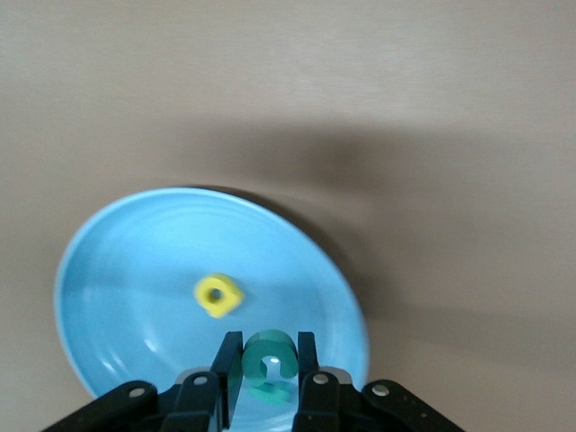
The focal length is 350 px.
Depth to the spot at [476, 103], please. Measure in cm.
about 17.0 centimetres
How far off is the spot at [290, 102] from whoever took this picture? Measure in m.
about 0.184 metres
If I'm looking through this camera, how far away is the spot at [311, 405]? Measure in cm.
about 9.8 centimetres
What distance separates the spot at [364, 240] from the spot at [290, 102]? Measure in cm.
about 8.7 centimetres
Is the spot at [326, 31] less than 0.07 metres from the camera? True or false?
false
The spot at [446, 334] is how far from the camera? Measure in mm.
about 210 millimetres
